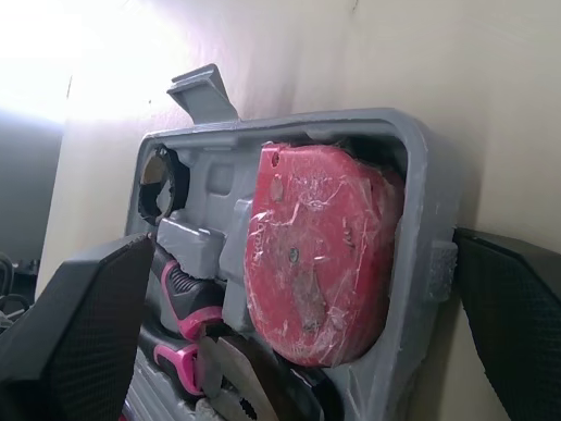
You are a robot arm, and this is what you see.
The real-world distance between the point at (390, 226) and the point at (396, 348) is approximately 1.0 inches.
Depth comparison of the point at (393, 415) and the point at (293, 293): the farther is the point at (293, 293).
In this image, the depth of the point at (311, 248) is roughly 4.1 inches.
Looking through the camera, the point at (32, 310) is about 2.4 inches away.
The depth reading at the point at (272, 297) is 4.5 inches.
